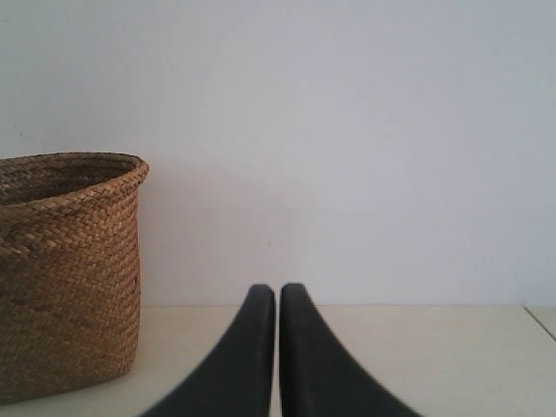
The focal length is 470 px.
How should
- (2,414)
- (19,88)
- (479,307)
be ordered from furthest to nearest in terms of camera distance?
(479,307) → (19,88) → (2,414)

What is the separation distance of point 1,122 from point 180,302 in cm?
34.1

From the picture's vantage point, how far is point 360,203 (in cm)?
64.9

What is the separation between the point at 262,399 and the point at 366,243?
0.616m

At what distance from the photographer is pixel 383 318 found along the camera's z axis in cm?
69.6

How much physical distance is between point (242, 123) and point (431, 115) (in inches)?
9.52

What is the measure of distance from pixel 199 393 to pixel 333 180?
575mm

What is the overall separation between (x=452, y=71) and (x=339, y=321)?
1.211 feet

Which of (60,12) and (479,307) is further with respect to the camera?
(479,307)

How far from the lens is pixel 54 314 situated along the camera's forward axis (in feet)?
1.598

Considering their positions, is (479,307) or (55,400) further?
(479,307)

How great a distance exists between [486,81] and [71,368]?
581 millimetres

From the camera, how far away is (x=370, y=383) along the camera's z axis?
0.249 feet

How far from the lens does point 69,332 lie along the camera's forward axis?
0.503 meters

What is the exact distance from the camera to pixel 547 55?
0.573 meters

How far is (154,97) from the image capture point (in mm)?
596

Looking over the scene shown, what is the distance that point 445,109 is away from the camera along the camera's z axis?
0.599 meters

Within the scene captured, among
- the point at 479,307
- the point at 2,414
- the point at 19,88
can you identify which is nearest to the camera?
the point at 2,414

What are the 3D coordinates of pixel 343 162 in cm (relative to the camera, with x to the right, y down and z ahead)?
(8.6, -6.1, 62.7)

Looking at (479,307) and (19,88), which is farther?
(479,307)

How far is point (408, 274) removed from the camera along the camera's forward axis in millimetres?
692

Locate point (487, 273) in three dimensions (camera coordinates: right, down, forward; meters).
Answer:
(0.302, 0.093, 0.690)

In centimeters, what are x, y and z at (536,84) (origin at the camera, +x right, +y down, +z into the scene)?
(32.0, -15.4, 58.6)
